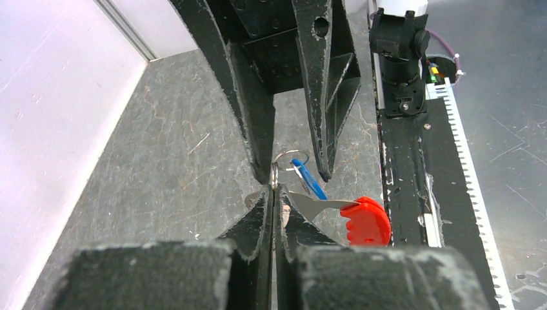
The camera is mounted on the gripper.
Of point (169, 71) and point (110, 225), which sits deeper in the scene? Point (169, 71)
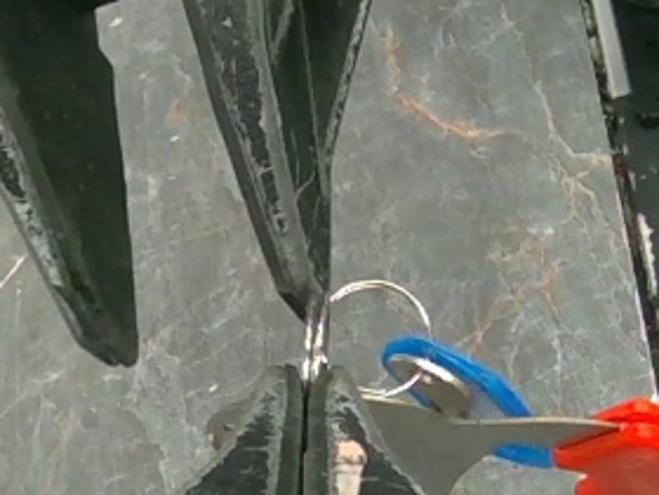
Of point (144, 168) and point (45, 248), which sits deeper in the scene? Point (144, 168)
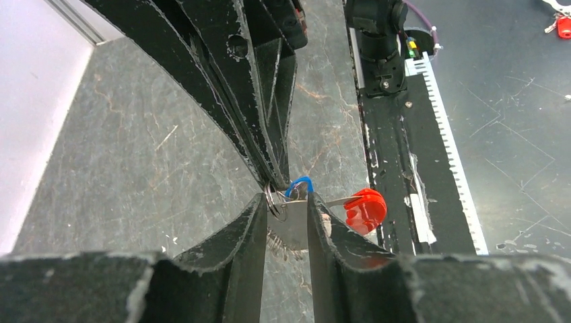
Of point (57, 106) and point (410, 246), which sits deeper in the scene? Point (57, 106)
